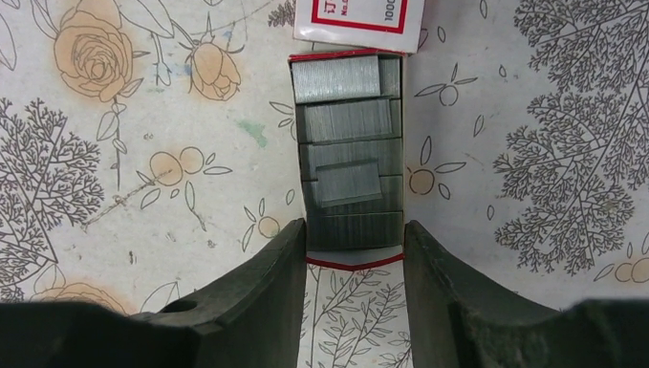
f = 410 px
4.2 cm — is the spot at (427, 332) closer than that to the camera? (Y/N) N
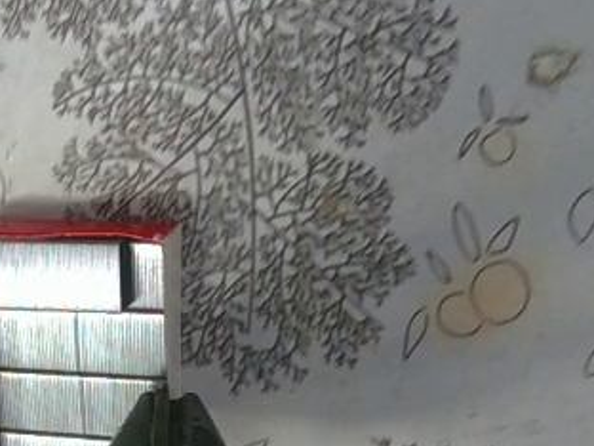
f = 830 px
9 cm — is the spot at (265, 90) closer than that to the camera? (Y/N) N
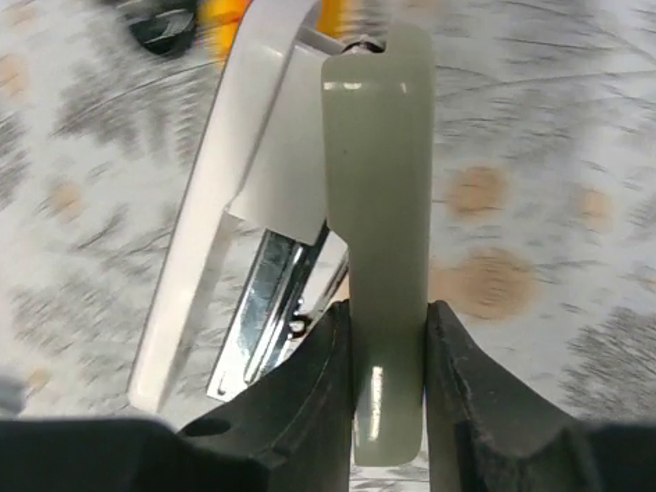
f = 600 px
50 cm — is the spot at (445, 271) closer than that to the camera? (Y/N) Y
